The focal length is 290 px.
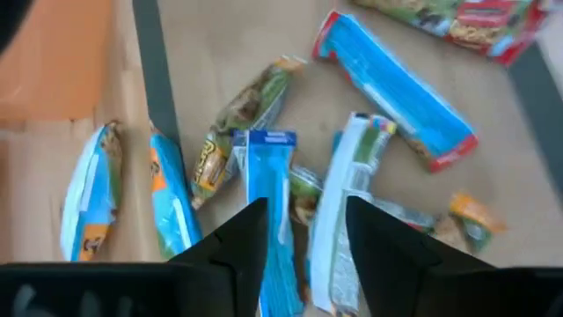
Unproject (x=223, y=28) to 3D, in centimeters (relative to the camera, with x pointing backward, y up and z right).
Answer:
(-24.3, 11.4, -5.1)

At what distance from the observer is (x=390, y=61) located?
196 millimetres

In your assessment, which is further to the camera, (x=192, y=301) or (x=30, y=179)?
(x=30, y=179)

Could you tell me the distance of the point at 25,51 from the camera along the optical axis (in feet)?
0.929

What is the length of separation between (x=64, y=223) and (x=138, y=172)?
6.3 cm

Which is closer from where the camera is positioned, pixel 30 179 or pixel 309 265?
pixel 309 265

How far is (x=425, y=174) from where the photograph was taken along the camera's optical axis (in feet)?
0.640

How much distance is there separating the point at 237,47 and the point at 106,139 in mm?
128

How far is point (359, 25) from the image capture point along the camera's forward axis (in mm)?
201

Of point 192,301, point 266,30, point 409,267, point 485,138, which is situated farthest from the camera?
point 266,30

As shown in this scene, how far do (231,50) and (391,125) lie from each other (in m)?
0.144

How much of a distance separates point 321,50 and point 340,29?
2.0 centimetres

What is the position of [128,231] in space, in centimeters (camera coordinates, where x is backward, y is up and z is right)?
(-23.3, -5.7, -12.8)

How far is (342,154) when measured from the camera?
0.593ft

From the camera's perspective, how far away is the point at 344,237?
0.566 ft

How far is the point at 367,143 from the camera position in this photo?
0.179 meters

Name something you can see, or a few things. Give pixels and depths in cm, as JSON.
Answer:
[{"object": "silvery bar", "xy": [338, 211], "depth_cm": 17.4}, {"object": "blue bar", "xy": [267, 190], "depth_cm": 18.1}]

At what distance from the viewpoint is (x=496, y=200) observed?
0.186 metres
